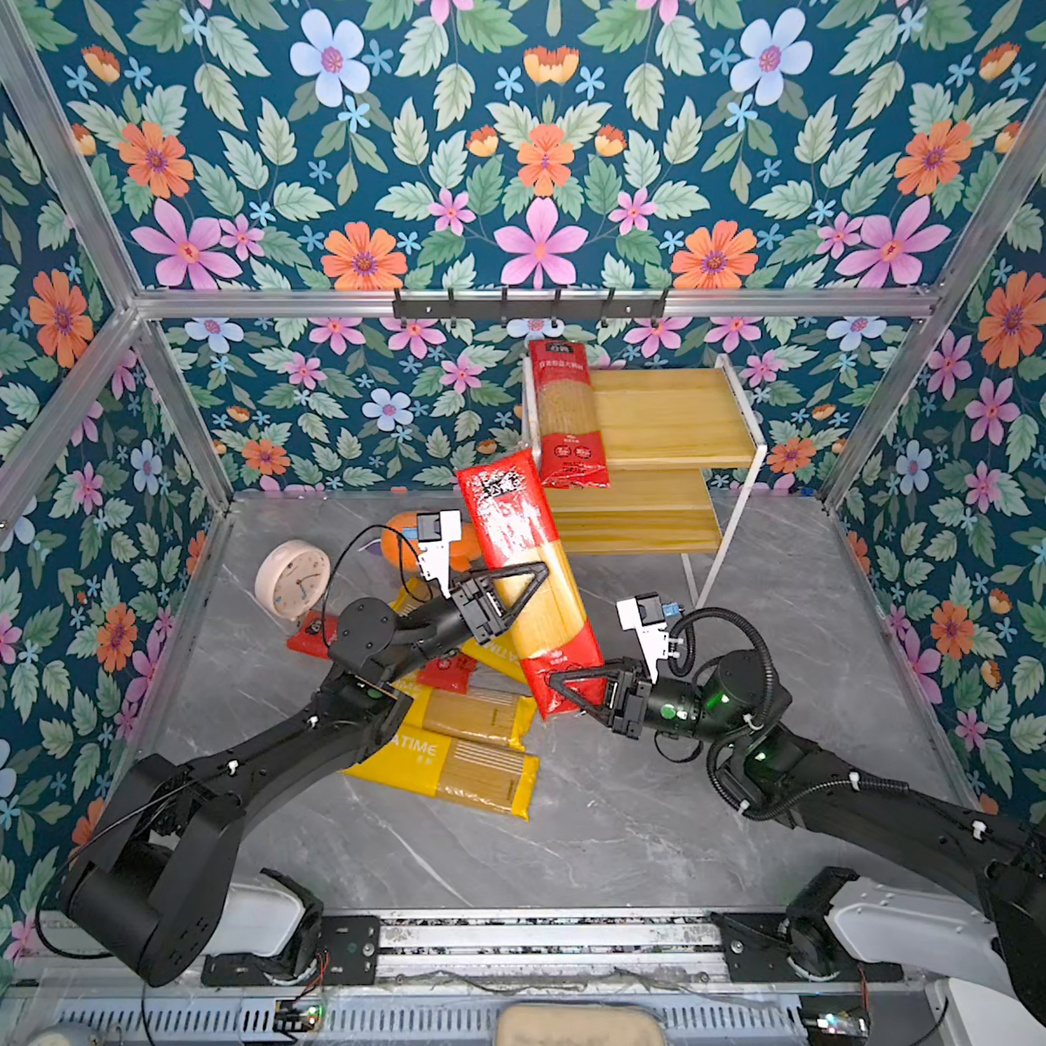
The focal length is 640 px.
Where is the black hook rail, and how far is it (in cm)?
(450, 311), 93.3 cm
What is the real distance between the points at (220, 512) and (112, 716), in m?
0.456
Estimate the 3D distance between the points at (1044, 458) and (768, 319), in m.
0.406
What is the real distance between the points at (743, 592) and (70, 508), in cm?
103.3
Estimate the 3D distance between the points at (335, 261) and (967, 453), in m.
0.950
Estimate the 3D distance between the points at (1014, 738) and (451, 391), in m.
0.964
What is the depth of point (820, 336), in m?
1.005
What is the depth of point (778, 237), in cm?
88.8
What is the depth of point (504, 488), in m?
0.676
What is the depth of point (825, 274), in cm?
92.9
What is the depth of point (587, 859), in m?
0.828
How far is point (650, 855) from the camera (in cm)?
82.8
